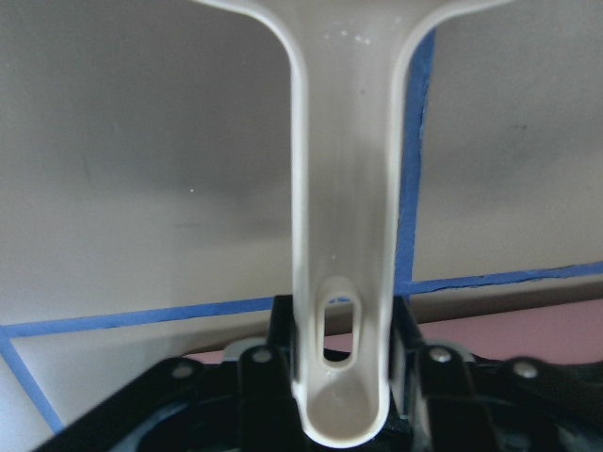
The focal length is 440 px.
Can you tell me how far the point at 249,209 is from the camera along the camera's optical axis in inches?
8.16

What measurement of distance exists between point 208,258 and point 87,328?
7.8 centimetres

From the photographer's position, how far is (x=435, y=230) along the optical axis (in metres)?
0.222

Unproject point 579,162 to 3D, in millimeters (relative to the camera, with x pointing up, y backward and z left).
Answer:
(30, -211, -133)

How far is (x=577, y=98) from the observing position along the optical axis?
196mm

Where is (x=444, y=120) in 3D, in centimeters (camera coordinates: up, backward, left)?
(4.7, -19.5, -6.2)

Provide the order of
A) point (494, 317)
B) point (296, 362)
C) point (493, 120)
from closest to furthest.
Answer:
1. point (296, 362)
2. point (493, 120)
3. point (494, 317)

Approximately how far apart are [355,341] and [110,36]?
149 mm

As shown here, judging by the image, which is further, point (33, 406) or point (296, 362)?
point (33, 406)

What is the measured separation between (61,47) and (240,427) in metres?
0.160

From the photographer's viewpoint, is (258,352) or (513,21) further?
(513,21)

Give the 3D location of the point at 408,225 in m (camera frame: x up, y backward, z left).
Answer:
(0.000, -0.219, -0.052)

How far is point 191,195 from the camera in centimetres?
20.1

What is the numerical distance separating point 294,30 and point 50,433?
273mm

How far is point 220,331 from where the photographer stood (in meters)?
0.241

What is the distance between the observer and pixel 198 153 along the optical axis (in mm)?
193

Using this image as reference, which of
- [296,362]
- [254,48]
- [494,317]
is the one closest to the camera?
[296,362]

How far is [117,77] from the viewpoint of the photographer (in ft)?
0.575

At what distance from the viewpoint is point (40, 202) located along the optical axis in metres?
0.197

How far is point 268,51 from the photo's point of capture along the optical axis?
0.176 m

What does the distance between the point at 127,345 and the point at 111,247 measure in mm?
62

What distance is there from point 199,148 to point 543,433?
15.9 centimetres
